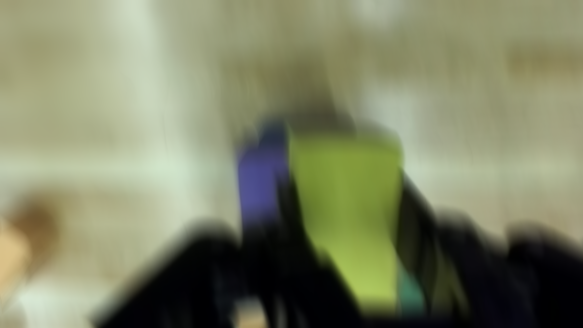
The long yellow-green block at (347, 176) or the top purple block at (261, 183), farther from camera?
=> top purple block
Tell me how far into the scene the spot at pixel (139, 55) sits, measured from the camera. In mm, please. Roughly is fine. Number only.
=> 338
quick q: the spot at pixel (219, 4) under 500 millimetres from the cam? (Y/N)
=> Y
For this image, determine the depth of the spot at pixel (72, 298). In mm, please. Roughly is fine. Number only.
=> 405
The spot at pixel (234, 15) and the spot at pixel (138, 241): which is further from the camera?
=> spot at pixel (138, 241)
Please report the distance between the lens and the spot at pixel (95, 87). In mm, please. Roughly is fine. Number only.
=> 347
